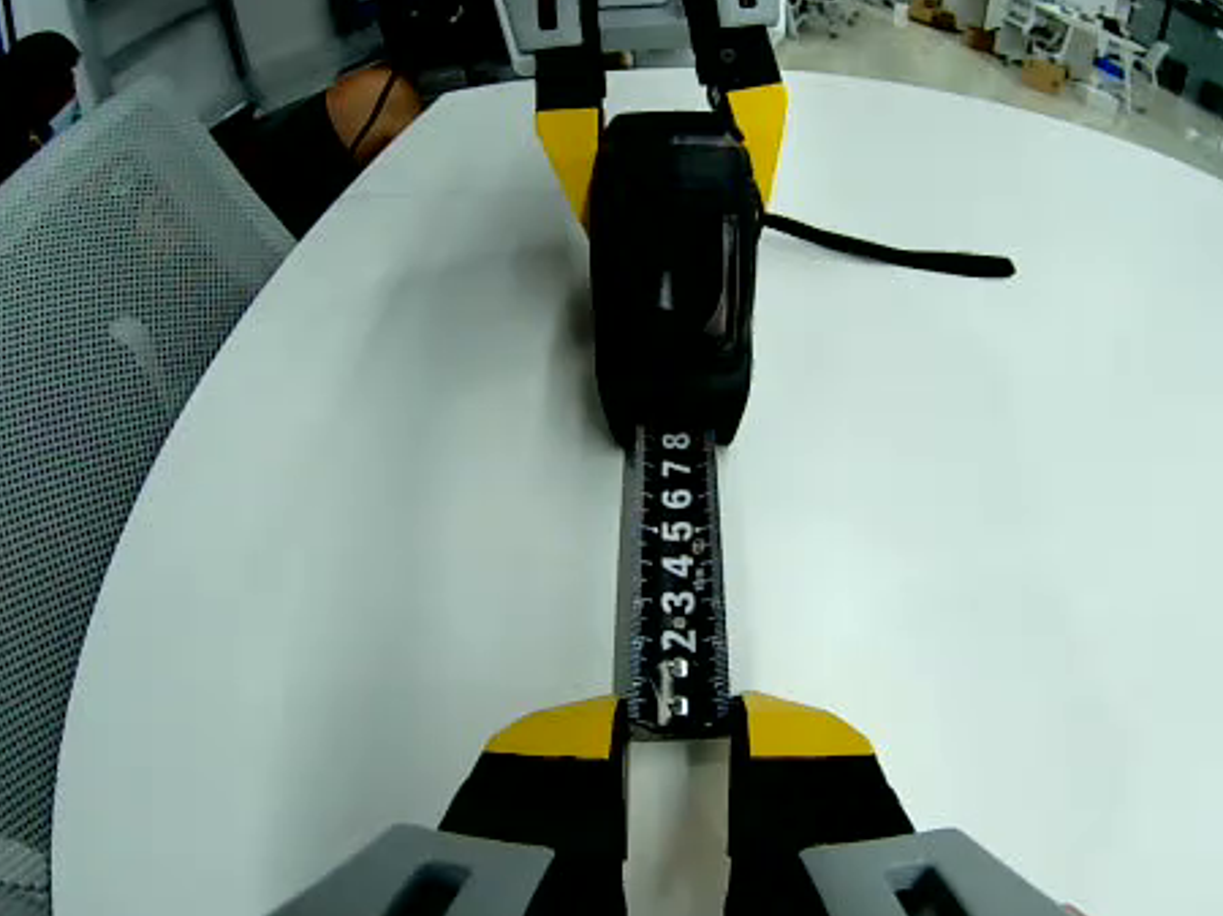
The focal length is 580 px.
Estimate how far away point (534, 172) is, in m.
0.318
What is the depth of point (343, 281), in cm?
25.2
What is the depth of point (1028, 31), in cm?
299.4
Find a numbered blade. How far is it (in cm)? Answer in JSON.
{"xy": [678, 653], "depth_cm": 12.4}
